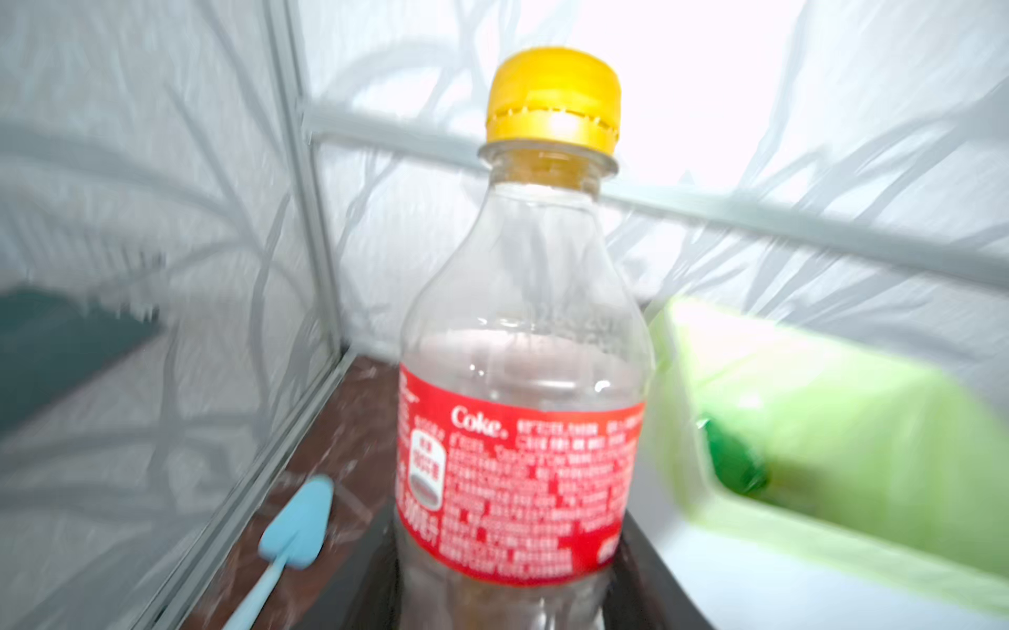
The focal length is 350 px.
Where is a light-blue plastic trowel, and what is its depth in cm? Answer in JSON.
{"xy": [292, 539], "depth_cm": 43.3}
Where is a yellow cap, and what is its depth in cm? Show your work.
Location: (555, 90)
Edge pixels: (490, 91), (620, 105)
Size in pixels = sqrt((620 - 490)^2 + (105 - 91)^2) = 131 px
Physical size ≈ 2.6 cm
Depth = focal length * physical size / size in pixels = 350 * 2.6 / 131 = 6.9 cm
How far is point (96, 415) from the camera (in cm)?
32.8
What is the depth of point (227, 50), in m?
0.38
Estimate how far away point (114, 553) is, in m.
0.37
